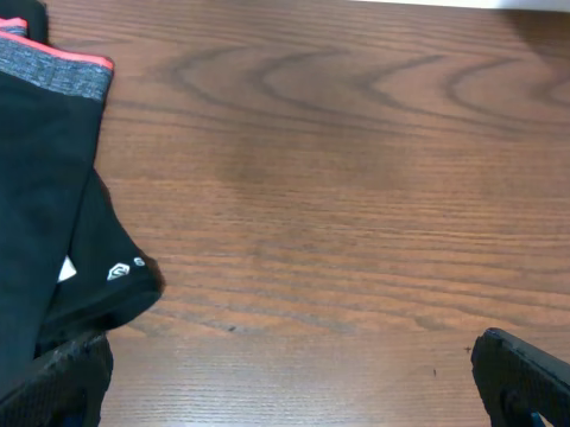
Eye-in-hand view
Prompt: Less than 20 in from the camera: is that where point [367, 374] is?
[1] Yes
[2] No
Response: 1

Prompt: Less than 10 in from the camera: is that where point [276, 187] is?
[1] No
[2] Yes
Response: 1

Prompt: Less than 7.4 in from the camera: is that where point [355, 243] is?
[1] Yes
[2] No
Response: 2

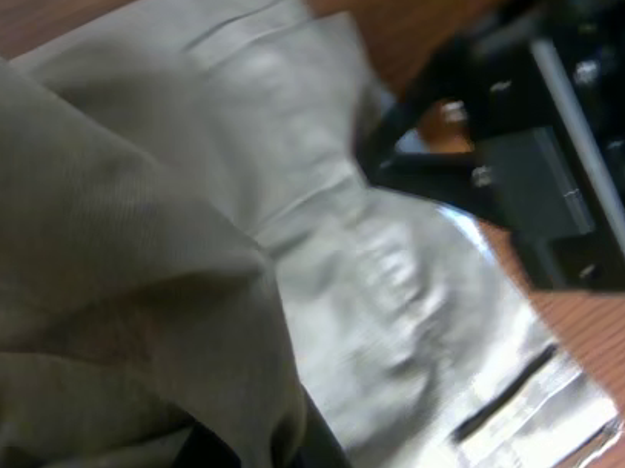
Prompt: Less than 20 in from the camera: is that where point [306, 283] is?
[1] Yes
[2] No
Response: 1

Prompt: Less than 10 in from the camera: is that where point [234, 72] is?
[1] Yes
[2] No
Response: 1

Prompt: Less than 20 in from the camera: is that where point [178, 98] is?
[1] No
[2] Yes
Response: 2

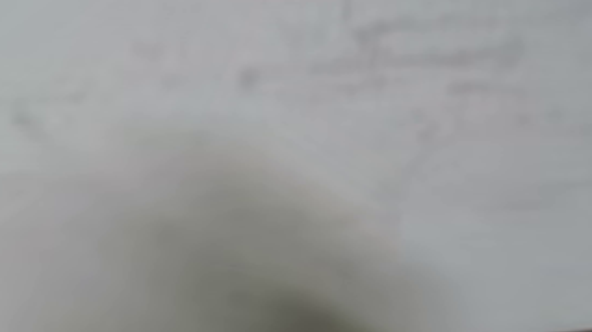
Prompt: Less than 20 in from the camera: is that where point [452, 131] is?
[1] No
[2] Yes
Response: 2

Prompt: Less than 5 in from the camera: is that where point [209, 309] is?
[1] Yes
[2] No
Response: 2

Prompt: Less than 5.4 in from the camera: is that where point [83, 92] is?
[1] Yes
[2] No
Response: 2

